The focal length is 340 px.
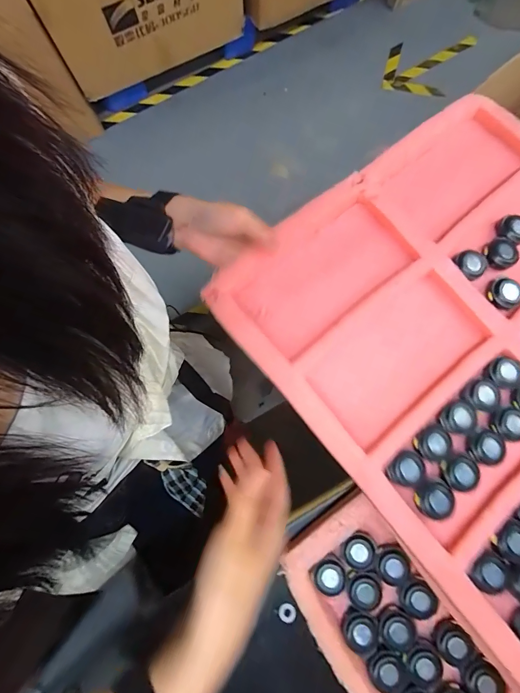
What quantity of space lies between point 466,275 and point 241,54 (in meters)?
1.563

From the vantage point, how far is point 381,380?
0.975ft

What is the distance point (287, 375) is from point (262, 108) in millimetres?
1491

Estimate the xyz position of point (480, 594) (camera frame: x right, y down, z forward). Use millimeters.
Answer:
(165, 185, 265)

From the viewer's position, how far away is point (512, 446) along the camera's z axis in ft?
0.955

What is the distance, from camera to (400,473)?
27.8 cm

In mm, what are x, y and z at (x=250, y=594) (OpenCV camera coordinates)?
(-6, 154, 219)

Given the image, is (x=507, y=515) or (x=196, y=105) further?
(x=196, y=105)

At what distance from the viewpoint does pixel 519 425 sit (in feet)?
0.966

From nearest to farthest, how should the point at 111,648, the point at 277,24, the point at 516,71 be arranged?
the point at 111,648 < the point at 516,71 < the point at 277,24

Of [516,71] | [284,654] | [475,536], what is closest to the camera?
[475,536]

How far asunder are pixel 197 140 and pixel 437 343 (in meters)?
1.539

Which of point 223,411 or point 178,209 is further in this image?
point 223,411

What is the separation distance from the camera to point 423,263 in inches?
12.35

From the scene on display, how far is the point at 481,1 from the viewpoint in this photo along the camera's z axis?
54.70 inches

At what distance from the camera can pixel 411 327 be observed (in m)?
0.306

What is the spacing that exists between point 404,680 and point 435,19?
2074mm

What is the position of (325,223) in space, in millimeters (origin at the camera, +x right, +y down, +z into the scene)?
(61, -118, 314)

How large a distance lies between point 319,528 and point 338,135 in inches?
58.38

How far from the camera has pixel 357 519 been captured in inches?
12.16

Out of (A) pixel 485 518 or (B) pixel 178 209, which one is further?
(B) pixel 178 209

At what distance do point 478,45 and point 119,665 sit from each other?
6.745ft

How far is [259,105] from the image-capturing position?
136.2 centimetres
